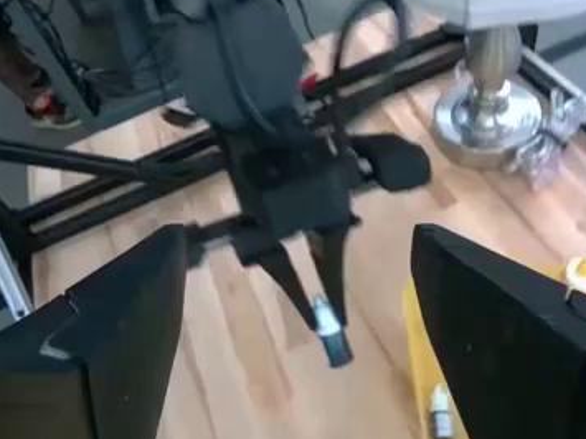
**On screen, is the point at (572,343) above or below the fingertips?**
Below

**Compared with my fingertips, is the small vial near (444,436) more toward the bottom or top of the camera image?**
Bottom

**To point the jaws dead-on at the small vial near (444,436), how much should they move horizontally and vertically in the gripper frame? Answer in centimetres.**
15.3 cm right / 33.6 cm down

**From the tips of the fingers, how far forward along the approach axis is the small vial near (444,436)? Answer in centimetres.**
Approx. 25.6 cm

